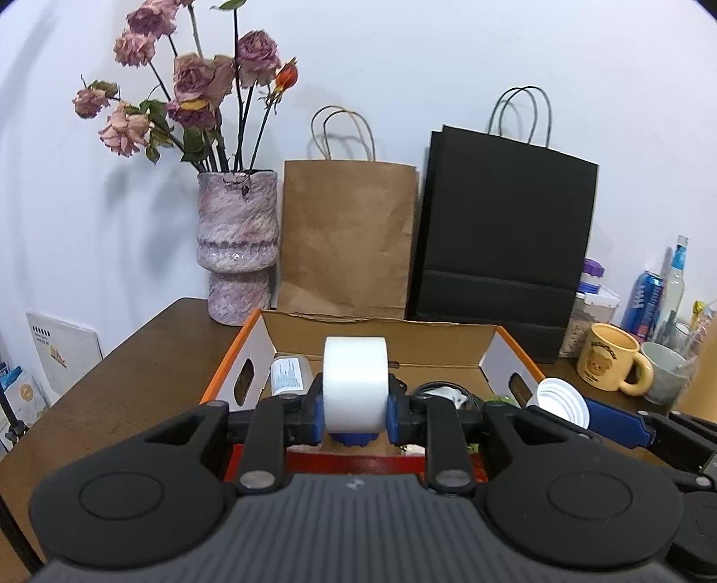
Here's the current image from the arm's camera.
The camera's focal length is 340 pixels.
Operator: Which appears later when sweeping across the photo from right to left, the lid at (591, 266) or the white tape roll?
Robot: the white tape roll
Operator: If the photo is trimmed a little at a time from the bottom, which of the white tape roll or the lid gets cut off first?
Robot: the white tape roll
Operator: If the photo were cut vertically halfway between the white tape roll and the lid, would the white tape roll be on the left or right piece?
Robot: left
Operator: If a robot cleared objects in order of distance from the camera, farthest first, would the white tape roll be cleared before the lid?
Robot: no
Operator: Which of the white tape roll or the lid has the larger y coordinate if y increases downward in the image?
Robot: the white tape roll
